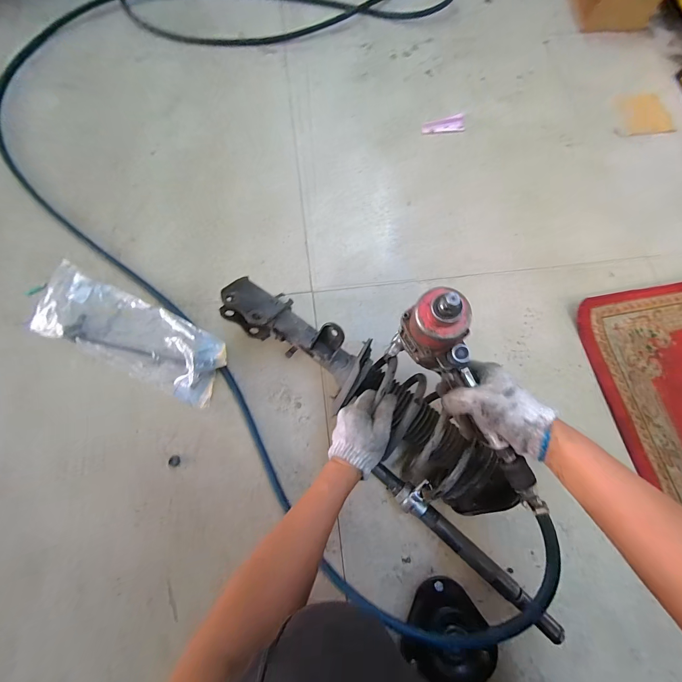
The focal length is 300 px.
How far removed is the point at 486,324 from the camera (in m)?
0.667

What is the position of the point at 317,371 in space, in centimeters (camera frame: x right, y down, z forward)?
(-4.9, 6.2, 62.5)

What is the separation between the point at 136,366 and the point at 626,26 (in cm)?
172.2

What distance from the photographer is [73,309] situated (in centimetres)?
63.5

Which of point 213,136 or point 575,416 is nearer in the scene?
point 575,416

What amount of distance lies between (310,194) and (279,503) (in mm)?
688

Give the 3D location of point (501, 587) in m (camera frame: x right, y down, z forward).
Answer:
(0.254, 0.389, 0.480)

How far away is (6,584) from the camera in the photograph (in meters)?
0.481

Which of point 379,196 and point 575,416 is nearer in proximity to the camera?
point 575,416

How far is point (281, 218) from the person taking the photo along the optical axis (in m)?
0.741

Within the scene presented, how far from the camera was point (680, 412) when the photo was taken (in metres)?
0.639

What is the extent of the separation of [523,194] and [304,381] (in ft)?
2.411

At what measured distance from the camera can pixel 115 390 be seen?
2.184 feet

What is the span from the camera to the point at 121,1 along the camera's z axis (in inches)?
39.02

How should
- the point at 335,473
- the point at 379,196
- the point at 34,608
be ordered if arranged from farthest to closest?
the point at 379,196 > the point at 34,608 > the point at 335,473

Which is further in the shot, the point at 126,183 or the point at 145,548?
the point at 126,183

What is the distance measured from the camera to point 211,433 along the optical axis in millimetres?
594

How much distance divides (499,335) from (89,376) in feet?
2.824

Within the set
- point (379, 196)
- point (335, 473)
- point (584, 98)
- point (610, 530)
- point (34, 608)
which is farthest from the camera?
point (584, 98)

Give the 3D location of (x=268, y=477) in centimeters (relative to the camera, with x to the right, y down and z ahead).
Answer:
(-13.6, 25.6, 56.9)

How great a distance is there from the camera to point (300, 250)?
0.716m

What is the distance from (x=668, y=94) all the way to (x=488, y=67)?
1.713ft

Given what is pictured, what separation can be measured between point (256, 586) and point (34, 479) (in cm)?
55.9
